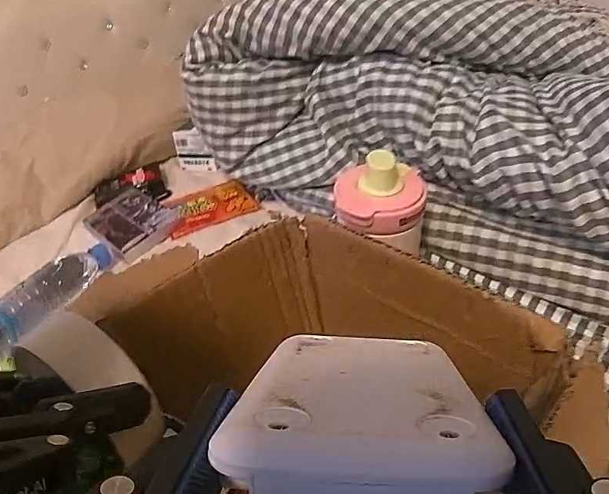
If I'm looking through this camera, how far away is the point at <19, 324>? 0.468 m or so.
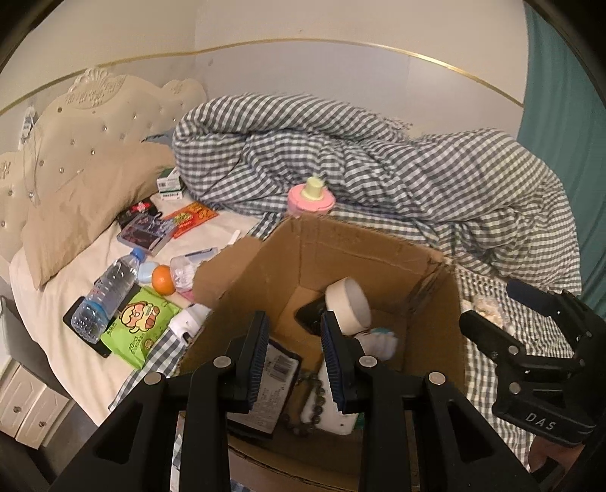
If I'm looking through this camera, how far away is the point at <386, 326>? 0.346 m or so.
